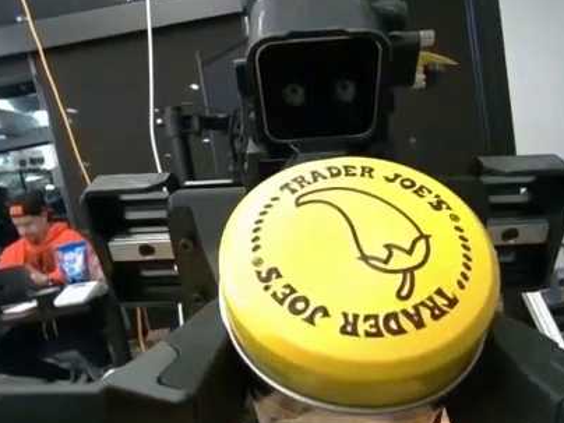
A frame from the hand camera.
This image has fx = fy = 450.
nearest to cam (the yellow cap at (356, 279)|pixel (317, 9)) = yellow cap at (356, 279)
nearest to cam (pixel (267, 221)|pixel (0, 150)) = pixel (267, 221)
nearest to cam (pixel (182, 208)|pixel (173, 83)) = pixel (182, 208)
pixel (173, 11) observed depth (feet) = 8.9
